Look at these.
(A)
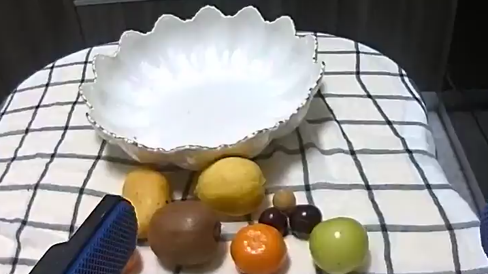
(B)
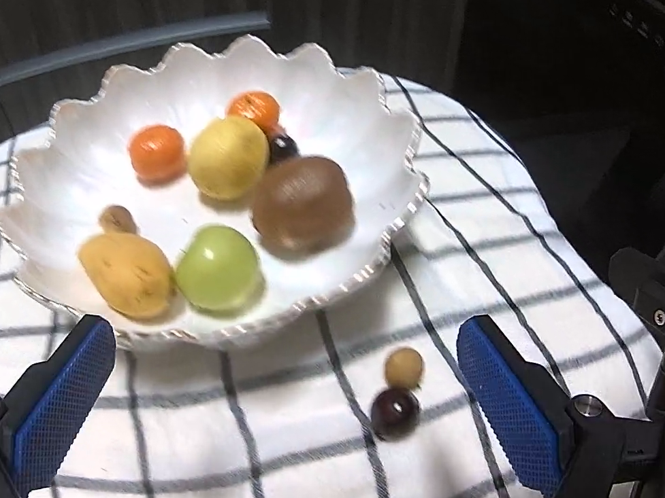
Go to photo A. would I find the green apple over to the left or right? right
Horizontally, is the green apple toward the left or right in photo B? left
